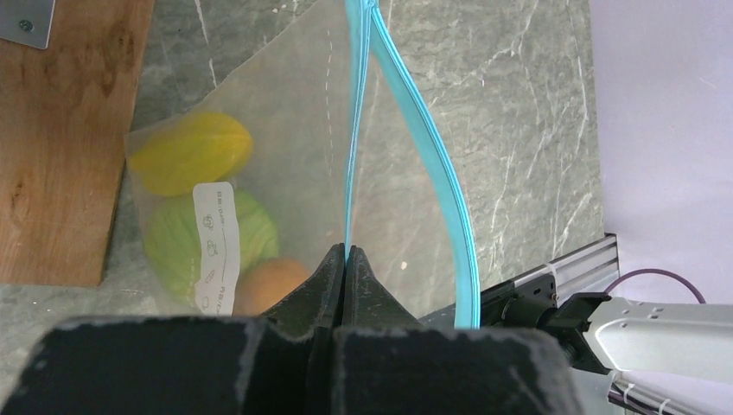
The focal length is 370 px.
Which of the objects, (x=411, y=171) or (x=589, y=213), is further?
(x=589, y=213)

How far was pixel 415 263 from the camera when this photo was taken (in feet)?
1.50

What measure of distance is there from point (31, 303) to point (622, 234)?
0.81m

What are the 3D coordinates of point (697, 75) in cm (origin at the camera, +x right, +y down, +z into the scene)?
(46.5, -18.8, 51.6)

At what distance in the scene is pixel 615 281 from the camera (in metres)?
0.68

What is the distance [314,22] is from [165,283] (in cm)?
28.6

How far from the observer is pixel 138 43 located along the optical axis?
298mm

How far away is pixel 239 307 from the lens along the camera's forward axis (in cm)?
29.1

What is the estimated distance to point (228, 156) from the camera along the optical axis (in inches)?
11.96

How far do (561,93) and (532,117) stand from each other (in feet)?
0.26

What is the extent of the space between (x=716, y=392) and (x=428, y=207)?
0.57 meters

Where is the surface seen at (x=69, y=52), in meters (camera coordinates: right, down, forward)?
(-0.222, -0.118, 0.277)

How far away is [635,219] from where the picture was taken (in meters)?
0.63

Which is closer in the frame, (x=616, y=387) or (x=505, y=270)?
(x=505, y=270)

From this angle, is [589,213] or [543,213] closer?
[543,213]

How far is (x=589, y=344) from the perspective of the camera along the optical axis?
0.39m

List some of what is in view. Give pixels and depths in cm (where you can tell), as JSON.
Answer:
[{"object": "yellow fruit", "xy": [194, 151], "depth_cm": 30.0}, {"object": "orange fruit", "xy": [268, 285]}, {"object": "wooden board", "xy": [60, 130], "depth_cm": 27.7}, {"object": "zip-top bag", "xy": [285, 104], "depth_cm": 37.0}, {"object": "green fruit", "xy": [251, 229]}, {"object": "teal zipper", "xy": [439, 164]}]

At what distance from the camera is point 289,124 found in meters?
0.38
